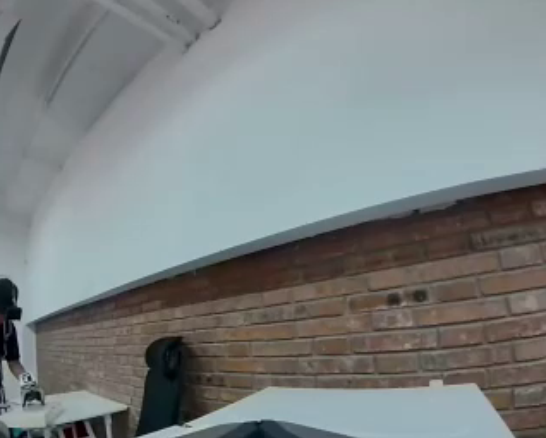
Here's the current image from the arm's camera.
closer one? pixel <452, 260> / pixel <76, 382>
=> pixel <452, 260>
Camera-wise, pixel <270, 401> or pixel <48, 354>, which is closer?
=> pixel <270, 401>
In this picture, how far from the camera is pixel <95, 164> (cm)?
=> 189
Of pixel <121, 347> and pixel <280, 416>, which sits deeper in the scene?
=> pixel <121, 347>
For the log: distance between pixel <270, 401> and pixel <280, 416> (cm)?
=> 10
What distance separates pixel <452, 260> from pixel <76, 382> (cm)?
=> 278
Measure the straight-line distance from pixel <95, 164> to pixel <48, 354>. Answer in cm.
=> 245
